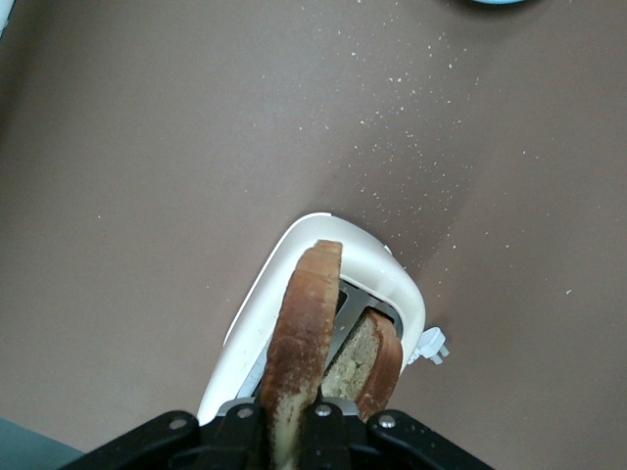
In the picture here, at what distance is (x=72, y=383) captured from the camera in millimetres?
459

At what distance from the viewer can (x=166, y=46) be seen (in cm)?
39.1

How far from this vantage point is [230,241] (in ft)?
1.417

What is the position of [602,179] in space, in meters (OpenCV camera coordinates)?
(0.328, -0.069, 0.433)

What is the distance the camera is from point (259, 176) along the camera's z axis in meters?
0.419

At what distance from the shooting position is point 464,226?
1.439 ft

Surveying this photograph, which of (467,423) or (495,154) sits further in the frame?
(467,423)

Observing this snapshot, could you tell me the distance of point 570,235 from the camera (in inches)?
17.51

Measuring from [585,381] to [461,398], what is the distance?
0.529 ft

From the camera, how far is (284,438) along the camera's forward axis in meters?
0.114

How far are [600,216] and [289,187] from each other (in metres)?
0.365

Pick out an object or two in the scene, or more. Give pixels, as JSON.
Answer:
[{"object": "toaster", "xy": [291, 262]}]

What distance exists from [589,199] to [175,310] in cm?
50.0

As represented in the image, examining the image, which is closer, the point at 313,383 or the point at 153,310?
the point at 313,383

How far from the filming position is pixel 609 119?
1.380 ft

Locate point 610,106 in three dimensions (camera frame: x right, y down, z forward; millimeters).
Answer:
(326, -148, 418)

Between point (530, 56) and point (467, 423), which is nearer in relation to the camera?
point (530, 56)

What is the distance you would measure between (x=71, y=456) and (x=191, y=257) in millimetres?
311
